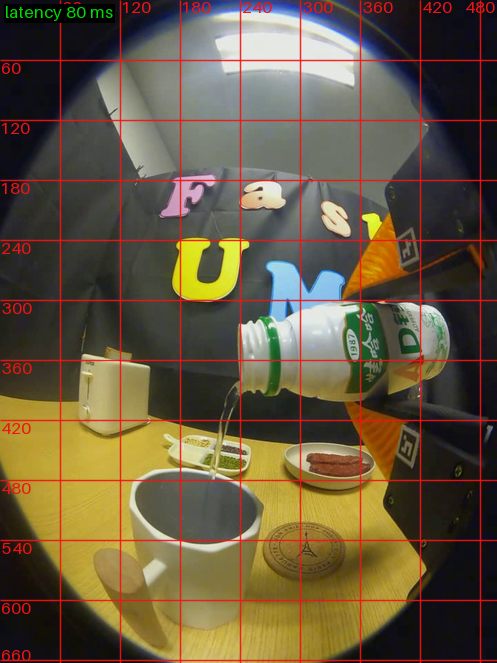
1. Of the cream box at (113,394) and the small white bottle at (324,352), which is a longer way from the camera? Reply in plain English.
That would be the cream box.
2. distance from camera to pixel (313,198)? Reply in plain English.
98.6 centimetres, roughly.
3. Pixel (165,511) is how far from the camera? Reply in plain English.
That's 9.6 centimetres.
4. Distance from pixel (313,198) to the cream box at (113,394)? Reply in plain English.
Best guess: 125.9 centimetres.
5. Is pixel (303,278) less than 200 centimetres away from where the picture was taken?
Yes.
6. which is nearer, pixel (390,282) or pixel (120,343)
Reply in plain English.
Pixel (390,282) is nearer.
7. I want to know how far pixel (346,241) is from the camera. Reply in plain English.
It's 91.2 centimetres away.
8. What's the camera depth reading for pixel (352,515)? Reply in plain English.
About 18.8 centimetres from the camera.
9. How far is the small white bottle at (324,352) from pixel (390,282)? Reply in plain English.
roughly 5.0 centimetres
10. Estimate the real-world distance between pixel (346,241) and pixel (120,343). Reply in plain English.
Close to 129.1 centimetres.
